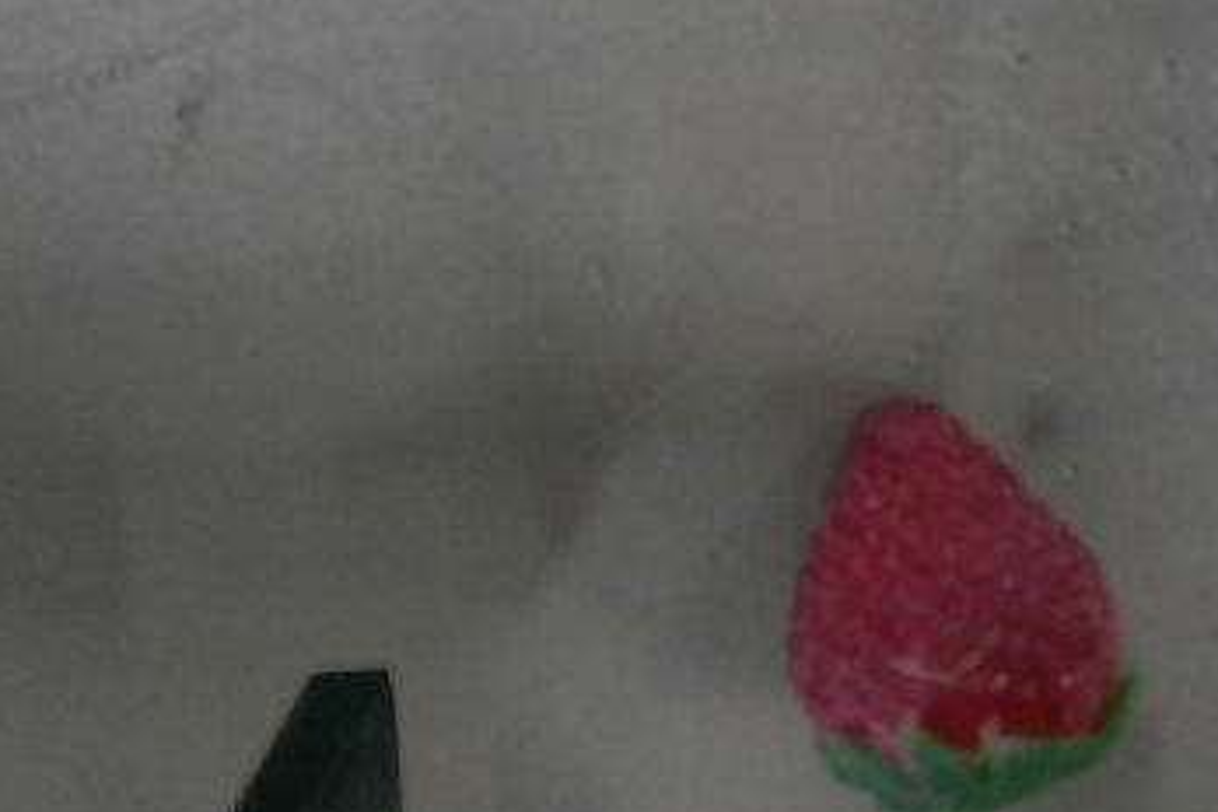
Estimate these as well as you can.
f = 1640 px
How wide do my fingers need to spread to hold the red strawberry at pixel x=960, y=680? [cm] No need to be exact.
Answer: 3 centimeters
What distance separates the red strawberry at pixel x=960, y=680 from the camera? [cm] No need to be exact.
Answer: 16 centimeters
